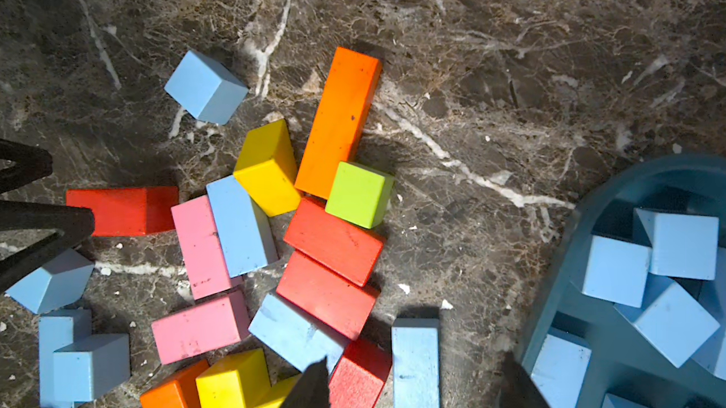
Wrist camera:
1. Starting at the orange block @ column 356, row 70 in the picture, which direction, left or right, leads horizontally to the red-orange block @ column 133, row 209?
left
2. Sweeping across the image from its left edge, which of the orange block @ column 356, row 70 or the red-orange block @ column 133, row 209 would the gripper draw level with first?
the red-orange block
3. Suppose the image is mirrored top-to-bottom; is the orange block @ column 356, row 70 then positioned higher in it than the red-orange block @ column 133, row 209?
no
